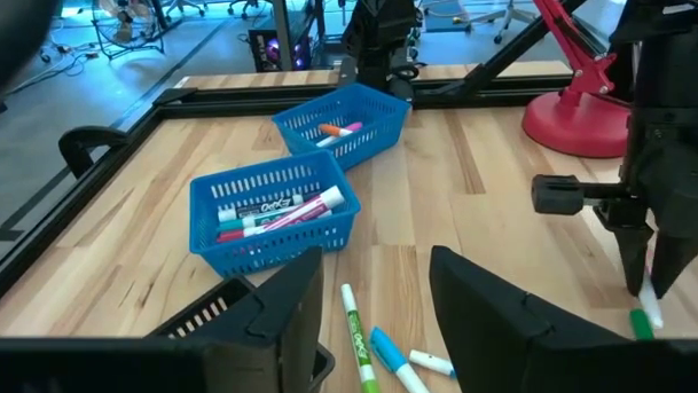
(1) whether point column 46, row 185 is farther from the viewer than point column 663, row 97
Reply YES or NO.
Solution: YES.
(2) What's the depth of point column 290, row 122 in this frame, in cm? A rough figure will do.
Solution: 50 cm.
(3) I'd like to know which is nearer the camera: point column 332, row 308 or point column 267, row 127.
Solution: Point column 332, row 308.
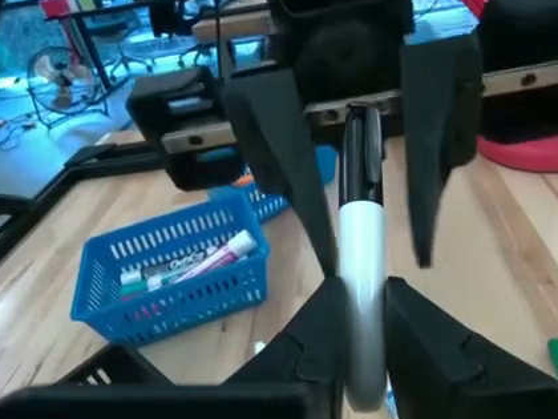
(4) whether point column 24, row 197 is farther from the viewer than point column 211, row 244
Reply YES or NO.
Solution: YES.
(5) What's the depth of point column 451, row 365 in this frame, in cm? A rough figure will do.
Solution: 6 cm.
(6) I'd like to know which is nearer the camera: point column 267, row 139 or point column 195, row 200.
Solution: Point column 267, row 139.
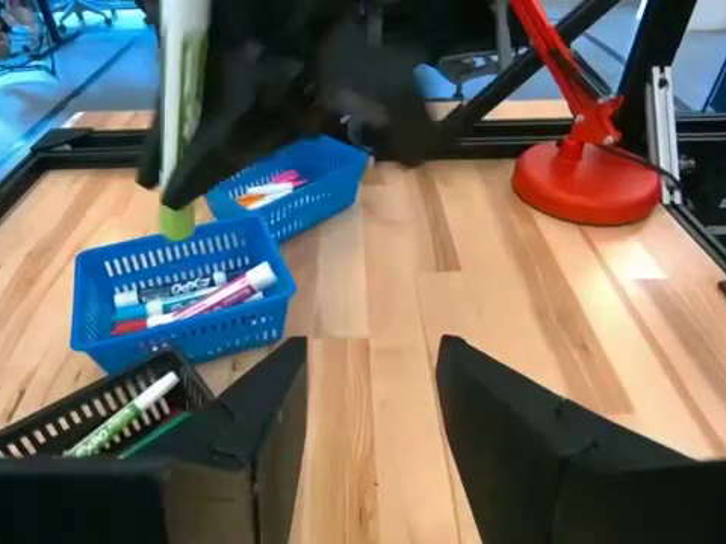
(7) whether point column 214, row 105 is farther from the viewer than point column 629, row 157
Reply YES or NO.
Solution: NO.
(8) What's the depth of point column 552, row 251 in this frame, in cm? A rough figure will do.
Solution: 47 cm.
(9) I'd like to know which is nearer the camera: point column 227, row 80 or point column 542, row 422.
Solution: Point column 542, row 422.
